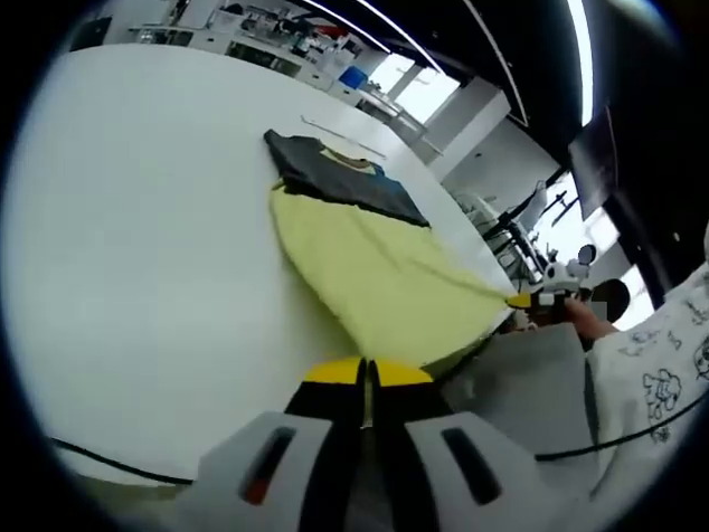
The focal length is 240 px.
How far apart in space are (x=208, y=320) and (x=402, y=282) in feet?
0.69

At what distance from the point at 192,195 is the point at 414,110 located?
244.00 inches

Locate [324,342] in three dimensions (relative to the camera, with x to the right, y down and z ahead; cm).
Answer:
(-2.5, 6.4, 18.9)

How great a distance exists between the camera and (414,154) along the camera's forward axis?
1.08 m

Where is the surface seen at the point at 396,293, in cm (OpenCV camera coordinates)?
(4.6, 3.0, 25.6)

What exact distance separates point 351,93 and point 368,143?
209.5 centimetres

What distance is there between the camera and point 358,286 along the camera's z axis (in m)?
0.23

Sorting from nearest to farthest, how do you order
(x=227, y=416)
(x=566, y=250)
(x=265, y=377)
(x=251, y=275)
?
(x=227, y=416), (x=265, y=377), (x=251, y=275), (x=566, y=250)

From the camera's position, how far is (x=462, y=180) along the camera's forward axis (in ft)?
15.70

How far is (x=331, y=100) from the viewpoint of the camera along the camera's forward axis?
0.86 meters

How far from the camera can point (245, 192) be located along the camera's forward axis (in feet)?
0.77

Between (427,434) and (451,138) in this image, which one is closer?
(427,434)

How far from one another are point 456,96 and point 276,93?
476.1cm

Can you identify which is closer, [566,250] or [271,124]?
[271,124]

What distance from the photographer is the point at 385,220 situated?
363mm

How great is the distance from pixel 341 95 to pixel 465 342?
269.0 cm

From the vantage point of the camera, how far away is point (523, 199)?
152.18 inches

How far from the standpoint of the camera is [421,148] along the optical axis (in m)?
3.49

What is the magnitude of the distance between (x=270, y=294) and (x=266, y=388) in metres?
0.08

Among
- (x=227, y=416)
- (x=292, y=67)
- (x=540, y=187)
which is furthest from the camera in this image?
(x=292, y=67)

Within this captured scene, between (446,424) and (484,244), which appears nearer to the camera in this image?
(446,424)

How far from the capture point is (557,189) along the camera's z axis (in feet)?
10.93

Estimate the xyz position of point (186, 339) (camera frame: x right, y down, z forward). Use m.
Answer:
(-0.112, 0.049, 0.121)
